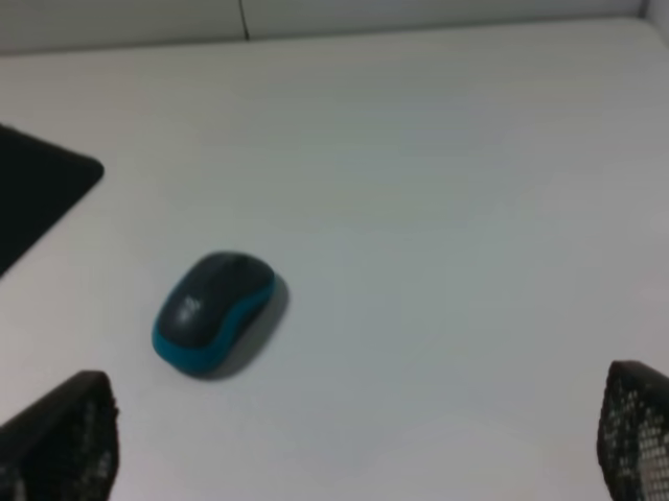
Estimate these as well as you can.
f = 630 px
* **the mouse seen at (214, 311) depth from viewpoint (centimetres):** 40.2
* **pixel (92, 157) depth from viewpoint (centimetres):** 59.0
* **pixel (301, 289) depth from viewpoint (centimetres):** 46.2
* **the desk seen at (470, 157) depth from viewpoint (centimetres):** 55.6
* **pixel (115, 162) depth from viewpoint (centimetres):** 58.3
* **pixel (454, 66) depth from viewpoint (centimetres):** 65.9
